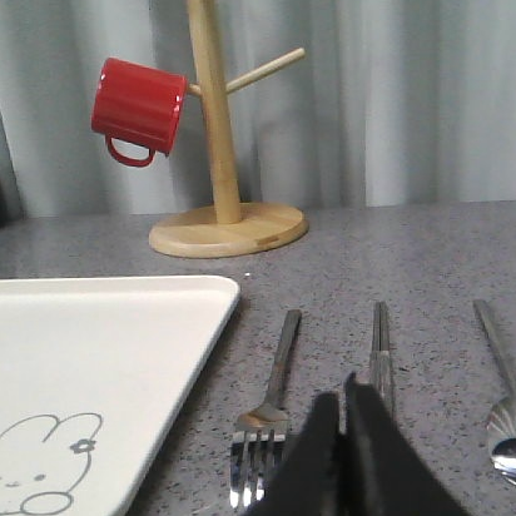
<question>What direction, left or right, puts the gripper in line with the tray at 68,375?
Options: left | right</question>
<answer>left</answer>
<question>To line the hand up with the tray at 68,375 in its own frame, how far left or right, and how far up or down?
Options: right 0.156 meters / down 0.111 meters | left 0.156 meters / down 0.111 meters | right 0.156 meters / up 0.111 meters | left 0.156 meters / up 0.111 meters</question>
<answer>left 0.156 meters / down 0.111 meters</answer>
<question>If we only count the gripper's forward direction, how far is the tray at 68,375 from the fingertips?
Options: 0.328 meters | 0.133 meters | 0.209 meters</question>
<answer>0.209 meters</answer>
